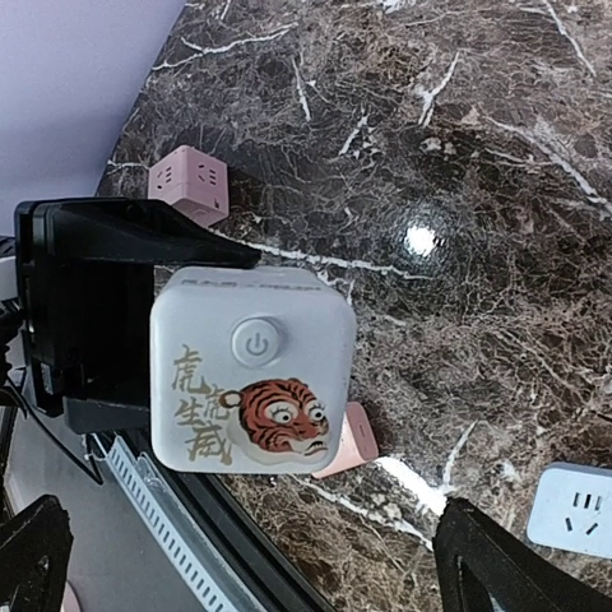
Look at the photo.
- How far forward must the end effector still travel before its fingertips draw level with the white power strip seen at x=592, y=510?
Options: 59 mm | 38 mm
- 38 mm
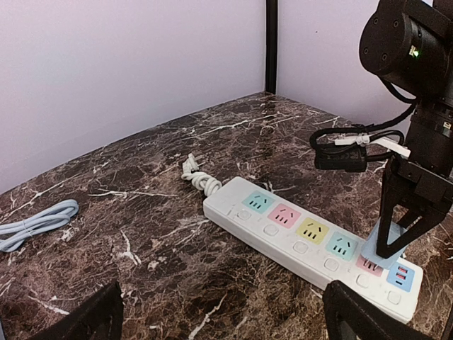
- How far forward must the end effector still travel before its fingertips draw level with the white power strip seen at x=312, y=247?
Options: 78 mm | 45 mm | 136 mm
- 136 mm
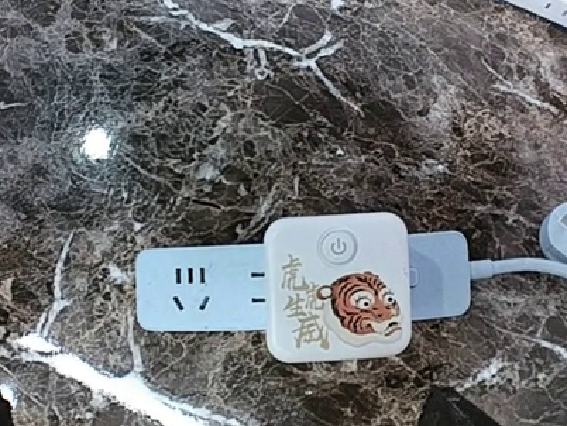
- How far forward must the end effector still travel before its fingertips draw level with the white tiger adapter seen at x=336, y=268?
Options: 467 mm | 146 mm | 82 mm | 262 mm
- 82 mm
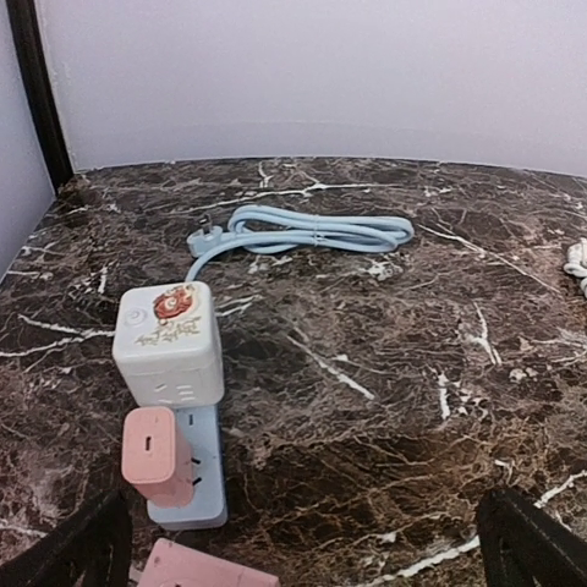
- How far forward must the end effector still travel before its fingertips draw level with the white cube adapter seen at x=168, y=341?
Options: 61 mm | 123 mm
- 123 mm
